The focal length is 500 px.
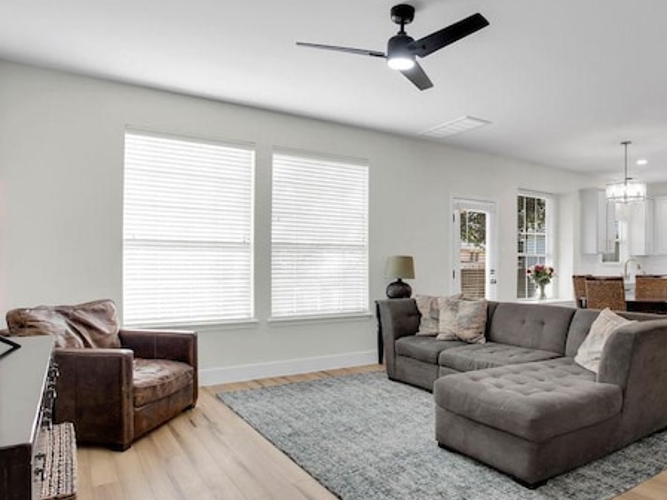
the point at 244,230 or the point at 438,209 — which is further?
the point at 438,209

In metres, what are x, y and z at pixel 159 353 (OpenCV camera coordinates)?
(-1.31, 0.79, 3.95)

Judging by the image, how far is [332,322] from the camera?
5.40 meters

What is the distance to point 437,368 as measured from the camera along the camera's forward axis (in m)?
4.17

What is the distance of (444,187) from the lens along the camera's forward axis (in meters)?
6.31

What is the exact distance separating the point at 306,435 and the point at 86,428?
52.0 inches

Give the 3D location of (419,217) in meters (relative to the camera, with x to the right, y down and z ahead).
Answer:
(1.06, -0.40, 6.05)

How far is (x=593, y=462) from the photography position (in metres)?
2.69

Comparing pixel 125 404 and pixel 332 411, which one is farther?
pixel 332 411

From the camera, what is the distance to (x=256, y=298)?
4.96m

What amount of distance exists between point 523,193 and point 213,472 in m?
6.11

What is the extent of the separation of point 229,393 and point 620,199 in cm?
522

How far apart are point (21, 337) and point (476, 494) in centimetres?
262

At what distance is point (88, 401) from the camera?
3167 mm

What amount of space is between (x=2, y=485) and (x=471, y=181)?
618 centimetres

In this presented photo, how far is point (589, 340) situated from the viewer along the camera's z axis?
333cm

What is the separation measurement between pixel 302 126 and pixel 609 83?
2892mm

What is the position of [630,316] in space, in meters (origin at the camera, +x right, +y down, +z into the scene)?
(2.11, 0.48, 3.39)

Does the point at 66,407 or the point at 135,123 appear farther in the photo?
the point at 135,123

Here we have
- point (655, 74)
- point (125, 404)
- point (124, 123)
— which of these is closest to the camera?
point (125, 404)

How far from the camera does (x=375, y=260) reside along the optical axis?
18.7 feet

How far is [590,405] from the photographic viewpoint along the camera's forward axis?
256cm

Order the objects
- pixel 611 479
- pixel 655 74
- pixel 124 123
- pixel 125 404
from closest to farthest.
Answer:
pixel 611 479
pixel 125 404
pixel 655 74
pixel 124 123
